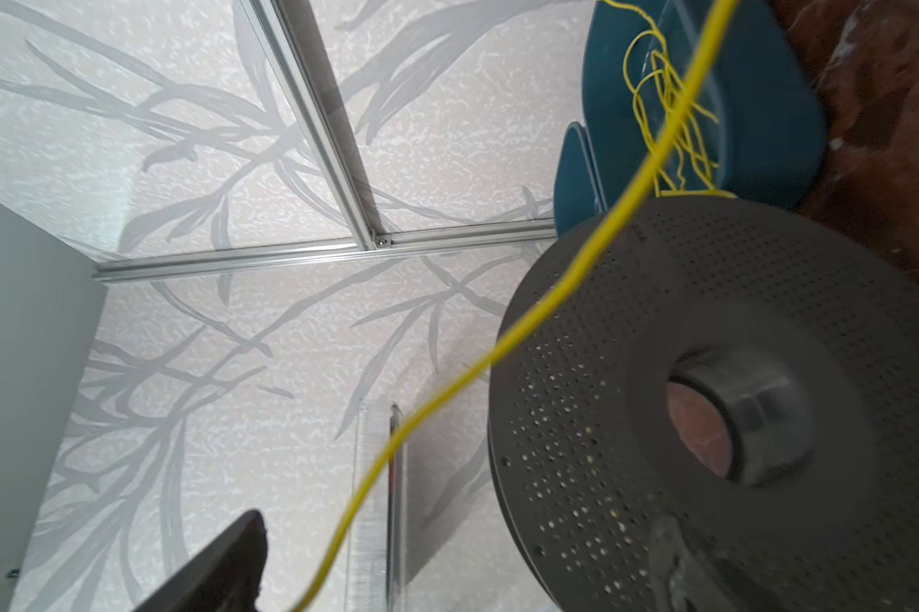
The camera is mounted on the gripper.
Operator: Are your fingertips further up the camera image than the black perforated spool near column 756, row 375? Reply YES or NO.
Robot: NO.
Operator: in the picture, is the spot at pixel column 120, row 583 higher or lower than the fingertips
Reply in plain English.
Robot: In the picture, the spot at pixel column 120, row 583 appears lower than the fingertips.
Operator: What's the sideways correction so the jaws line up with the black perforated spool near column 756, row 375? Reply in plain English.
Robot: Measured left/right from the fingertips, the black perforated spool near column 756, row 375 sits 13.2 centimetres right.
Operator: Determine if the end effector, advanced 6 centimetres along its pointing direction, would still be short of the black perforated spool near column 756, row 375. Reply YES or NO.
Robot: YES
